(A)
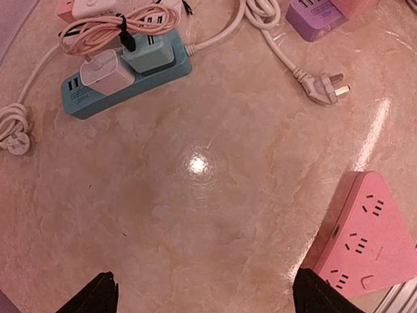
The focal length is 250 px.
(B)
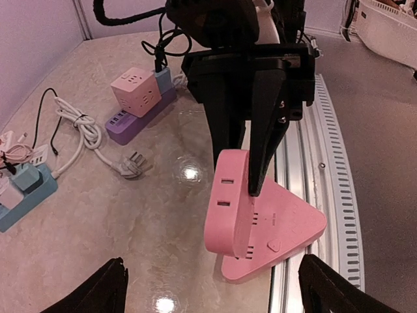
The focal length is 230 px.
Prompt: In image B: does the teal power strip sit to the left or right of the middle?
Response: Left

